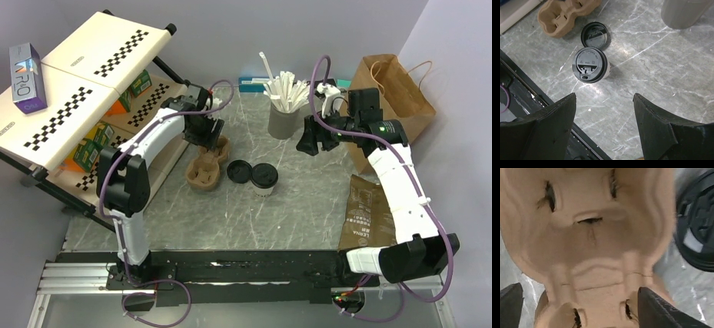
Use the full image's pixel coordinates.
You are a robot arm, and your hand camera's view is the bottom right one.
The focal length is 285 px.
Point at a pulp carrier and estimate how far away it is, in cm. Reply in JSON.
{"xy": [580, 226], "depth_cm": 20.8}
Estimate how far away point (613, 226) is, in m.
0.203
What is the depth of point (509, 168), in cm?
15.7
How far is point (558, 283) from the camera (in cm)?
18.6
